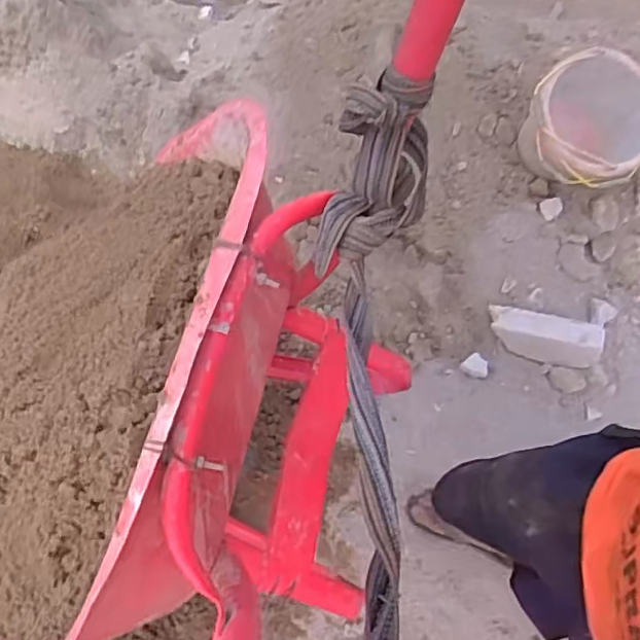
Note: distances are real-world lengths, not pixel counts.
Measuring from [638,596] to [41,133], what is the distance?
5.712ft

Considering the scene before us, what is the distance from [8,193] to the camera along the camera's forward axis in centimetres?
151.6

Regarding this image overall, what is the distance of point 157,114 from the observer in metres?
1.740

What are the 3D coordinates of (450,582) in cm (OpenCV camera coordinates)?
(27.4, 55.3, 130.9)

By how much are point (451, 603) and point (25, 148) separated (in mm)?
1576

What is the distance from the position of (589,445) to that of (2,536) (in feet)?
2.047

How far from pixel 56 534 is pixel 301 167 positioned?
1.239 metres

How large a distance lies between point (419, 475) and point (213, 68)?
3.736ft

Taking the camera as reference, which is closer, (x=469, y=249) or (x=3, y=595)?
(x=3, y=595)

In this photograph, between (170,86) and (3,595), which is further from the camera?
(170,86)

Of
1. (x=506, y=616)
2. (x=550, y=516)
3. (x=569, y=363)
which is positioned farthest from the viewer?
(x=569, y=363)

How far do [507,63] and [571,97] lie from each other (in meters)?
0.283

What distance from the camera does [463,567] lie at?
131.5cm

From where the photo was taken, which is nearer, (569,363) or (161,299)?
(161,299)

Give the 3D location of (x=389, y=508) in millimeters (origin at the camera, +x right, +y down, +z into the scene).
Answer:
(46, 125, 413)

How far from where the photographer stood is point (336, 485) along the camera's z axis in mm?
1375

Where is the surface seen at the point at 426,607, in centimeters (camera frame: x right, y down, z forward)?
(22.2, 60.0, 129.7)

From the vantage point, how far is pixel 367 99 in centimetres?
46.2

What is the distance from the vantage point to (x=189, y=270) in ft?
2.052

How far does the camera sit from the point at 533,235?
154.3 centimetres

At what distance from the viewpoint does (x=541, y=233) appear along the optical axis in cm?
155.3

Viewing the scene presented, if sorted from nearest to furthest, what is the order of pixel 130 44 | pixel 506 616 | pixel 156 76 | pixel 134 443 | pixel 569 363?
pixel 134 443
pixel 506 616
pixel 569 363
pixel 156 76
pixel 130 44

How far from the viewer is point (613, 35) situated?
6.602ft
